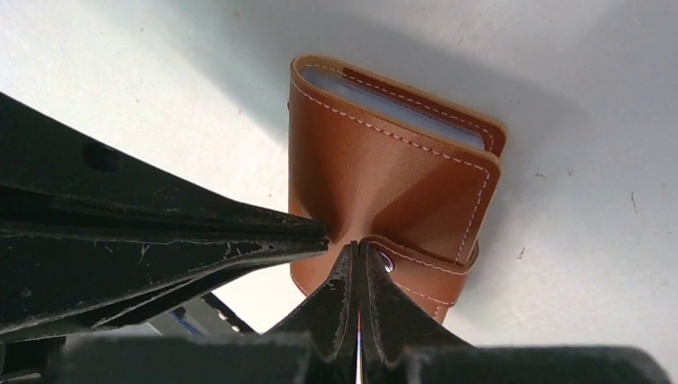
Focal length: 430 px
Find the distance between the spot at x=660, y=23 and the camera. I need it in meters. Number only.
0.094
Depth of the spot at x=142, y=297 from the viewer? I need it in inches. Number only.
5.5
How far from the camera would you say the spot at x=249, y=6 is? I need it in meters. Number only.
0.153
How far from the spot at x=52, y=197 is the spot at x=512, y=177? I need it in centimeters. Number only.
12.4
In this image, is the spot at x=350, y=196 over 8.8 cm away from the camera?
yes
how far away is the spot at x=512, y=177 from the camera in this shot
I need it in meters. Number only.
0.134
